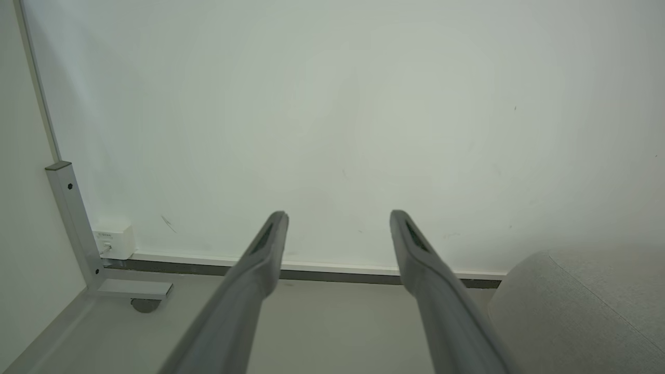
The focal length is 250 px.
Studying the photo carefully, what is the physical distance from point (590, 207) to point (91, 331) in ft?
4.74

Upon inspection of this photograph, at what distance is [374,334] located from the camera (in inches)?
26.66

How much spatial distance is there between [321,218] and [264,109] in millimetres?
323

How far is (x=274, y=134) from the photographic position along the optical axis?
0.61 meters

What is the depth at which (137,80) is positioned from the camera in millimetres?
537

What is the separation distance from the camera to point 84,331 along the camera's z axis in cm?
55.7

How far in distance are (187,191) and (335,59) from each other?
49.2 centimetres

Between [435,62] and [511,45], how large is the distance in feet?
0.60

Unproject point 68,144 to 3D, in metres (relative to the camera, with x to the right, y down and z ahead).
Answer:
(-0.641, -0.133, 0.579)

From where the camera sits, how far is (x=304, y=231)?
736 mm

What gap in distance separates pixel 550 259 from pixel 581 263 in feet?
0.17

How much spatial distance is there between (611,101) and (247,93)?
0.94m

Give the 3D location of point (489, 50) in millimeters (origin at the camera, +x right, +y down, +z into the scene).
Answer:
(357, -340, 563)

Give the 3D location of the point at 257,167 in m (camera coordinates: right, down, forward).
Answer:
(-0.192, -0.081, 0.642)

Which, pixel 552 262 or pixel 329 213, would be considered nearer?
pixel 552 262

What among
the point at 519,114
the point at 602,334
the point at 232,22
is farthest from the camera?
the point at 519,114

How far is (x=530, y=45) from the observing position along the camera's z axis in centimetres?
56.2

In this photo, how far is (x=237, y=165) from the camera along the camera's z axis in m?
0.64

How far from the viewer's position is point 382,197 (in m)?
0.71

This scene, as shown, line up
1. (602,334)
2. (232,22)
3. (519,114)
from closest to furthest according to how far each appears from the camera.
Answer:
(602,334), (232,22), (519,114)

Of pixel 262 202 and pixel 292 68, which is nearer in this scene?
pixel 292 68

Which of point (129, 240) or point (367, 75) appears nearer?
point (367, 75)

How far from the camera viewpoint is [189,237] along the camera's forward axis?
714mm
